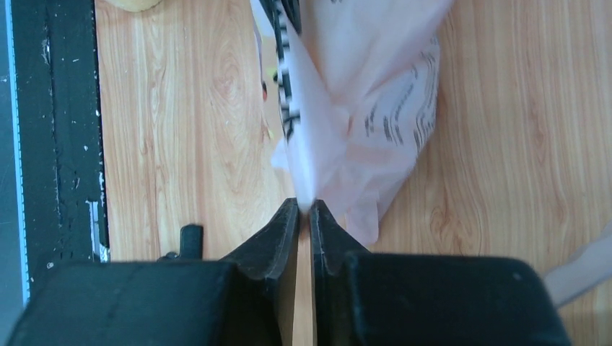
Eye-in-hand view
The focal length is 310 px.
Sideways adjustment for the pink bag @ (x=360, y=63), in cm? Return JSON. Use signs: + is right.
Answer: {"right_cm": 3.4}
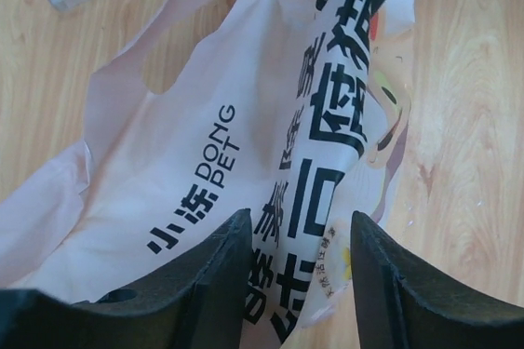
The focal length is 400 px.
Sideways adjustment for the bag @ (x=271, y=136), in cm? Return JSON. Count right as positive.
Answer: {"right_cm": -1.2}
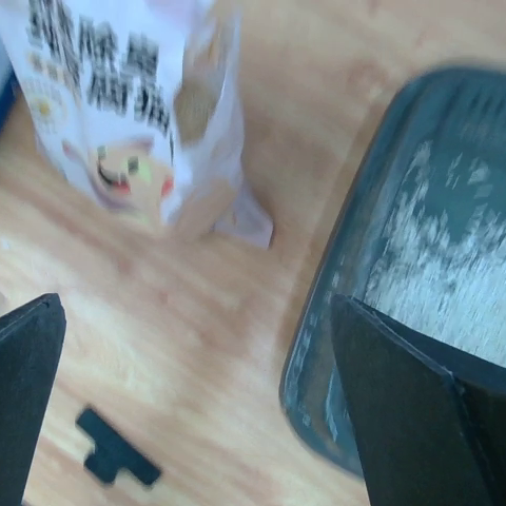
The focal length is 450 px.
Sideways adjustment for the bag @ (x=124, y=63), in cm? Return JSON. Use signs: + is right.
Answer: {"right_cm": -3.7}
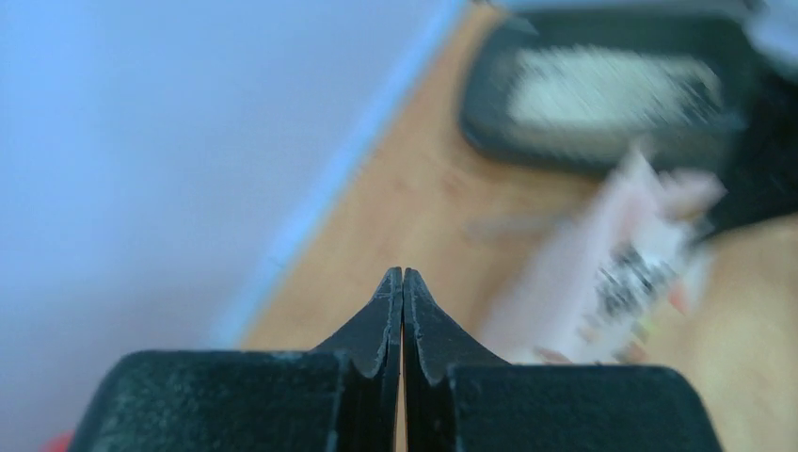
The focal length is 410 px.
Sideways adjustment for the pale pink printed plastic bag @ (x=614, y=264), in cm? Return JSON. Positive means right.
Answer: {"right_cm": 14.0}
